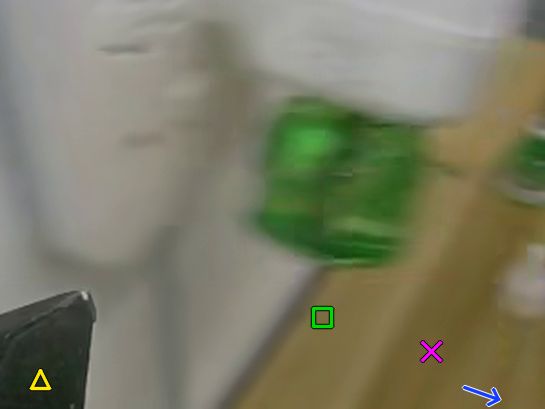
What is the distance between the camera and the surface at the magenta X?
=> 42.6cm.
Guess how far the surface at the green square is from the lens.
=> 44.1cm.
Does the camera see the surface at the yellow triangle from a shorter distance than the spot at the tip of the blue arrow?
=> Yes.
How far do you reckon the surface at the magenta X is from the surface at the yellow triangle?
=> 37.1cm.
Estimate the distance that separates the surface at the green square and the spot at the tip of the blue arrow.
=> 11.3cm.
